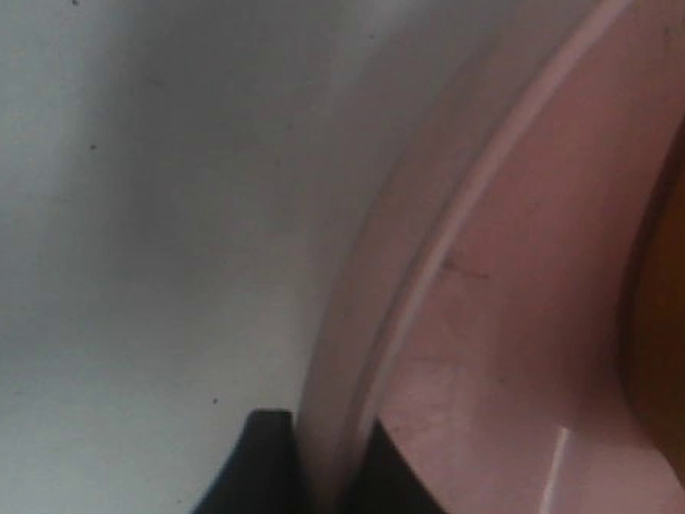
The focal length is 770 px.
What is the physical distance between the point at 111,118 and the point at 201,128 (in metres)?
0.016

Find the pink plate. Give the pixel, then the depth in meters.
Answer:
[492,357], 0.130 meters

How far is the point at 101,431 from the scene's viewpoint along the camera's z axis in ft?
0.477

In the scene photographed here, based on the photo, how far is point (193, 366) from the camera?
0.495 feet

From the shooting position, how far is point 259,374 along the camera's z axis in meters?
0.158

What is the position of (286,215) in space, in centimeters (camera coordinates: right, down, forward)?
(-1.1, -0.8, 15.1)

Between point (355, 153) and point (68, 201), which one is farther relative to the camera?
point (355, 153)

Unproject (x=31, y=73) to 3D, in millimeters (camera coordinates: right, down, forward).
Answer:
(-51, -30, 125)

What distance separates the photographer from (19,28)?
12.2 centimetres

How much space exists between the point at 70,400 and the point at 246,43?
0.240 ft

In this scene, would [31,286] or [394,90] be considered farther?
[394,90]

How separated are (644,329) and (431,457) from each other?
0.149 feet

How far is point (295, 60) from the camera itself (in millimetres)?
145

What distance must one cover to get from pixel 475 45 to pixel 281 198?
0.053 meters

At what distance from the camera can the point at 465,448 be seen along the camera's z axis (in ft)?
0.427

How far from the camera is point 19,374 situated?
13.6 cm

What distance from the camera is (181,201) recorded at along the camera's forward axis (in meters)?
0.141
